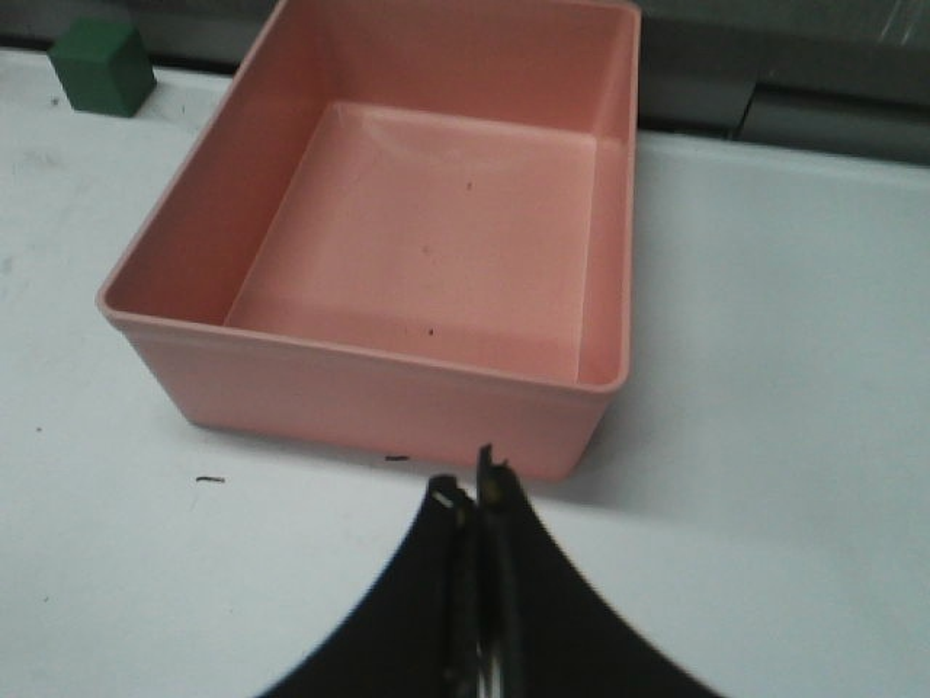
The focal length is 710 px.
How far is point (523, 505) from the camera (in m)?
0.100
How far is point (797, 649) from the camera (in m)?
0.339
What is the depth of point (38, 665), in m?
0.323
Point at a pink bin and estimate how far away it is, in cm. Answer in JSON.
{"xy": [379, 262], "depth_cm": 47.6}
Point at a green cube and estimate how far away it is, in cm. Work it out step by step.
Pixel: (102, 64)
Edge pixels: (63, 84), (144, 51)
Size in the image = √((144 - 63)² + (84 - 51)²) = 87 px
Real size ≈ 6.4 cm
Depth = focal length × real size / size in the image = 710 × 6.4 / 87 = 52.2 cm
